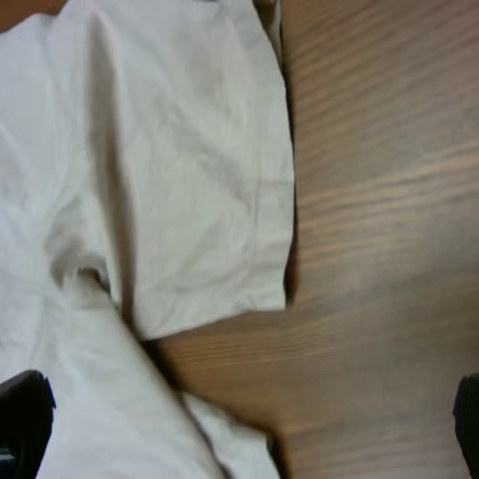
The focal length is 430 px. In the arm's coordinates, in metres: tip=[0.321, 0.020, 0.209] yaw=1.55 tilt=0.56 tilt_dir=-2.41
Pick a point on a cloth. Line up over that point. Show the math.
Cloth: at (89, 141)
Spot straight below the gripper: (379, 279)
Offset right in the image ~ -0.257 m
Offset up in the image ~ 0.113 m
Image right, in the arm's axes = (cos(yaw), sin(yaw)) = (cos(1.55), sin(1.55)) = (0.021, 1.000)
Image up, in the arm's axes = (-sin(yaw), cos(yaw)) = (-1.000, 0.021)
Move = offset right * image right + offset up * image up = -0.257 * (0.021, 1.000) + 0.113 * (-1.000, 0.021) = (-0.118, -0.255) m
Goal = tip + move = (0.321, 0.020) + (-0.118, -0.255) = (0.203, -0.235) m
Length of the move = sqrt((-0.118)**2 + (-0.255)**2) = 0.281 m
Lined up before the move (within 0.02 m)? 0.281 >= 0.02, so no
